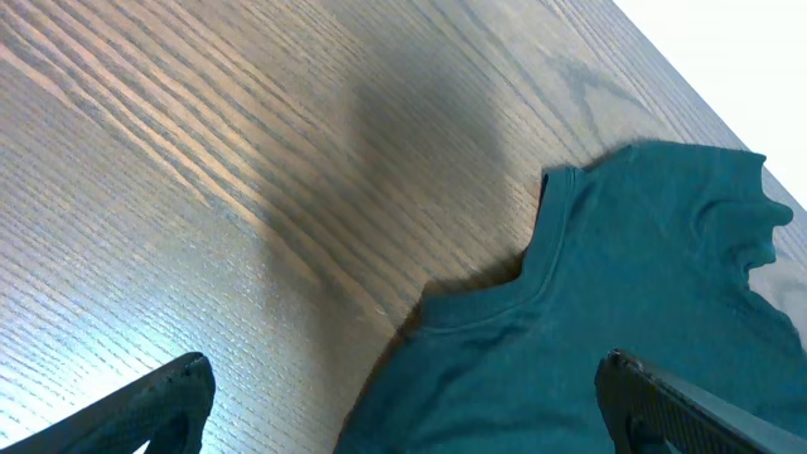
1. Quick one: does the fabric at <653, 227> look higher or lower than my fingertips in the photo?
higher
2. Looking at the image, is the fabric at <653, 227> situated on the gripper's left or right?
right
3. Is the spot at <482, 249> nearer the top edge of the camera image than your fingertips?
yes
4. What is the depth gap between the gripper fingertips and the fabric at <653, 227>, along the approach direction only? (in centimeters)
23.5
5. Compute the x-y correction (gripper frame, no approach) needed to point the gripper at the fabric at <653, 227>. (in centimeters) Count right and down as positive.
(20.6, 7.7)
